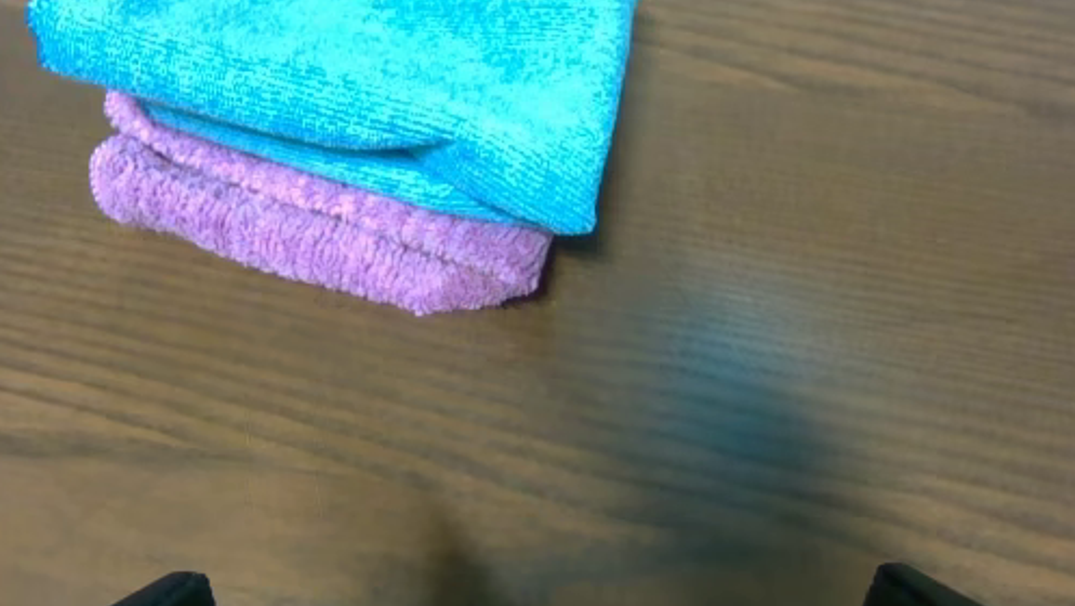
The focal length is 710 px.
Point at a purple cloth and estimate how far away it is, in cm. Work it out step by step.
Position in the image: (301, 226)
Endpoints: (96, 151), (528, 292)
Apparent span = sqrt((528 - 96)^2 + (292 - 151)^2) = 454 px
Real span: about 14.5 cm
Distance from the camera = focal length * real span / apparent span = 710 * 14.5 / 454 = 22.7 cm
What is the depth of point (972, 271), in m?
0.227
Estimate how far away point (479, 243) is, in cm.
20.4
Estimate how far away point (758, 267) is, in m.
0.229
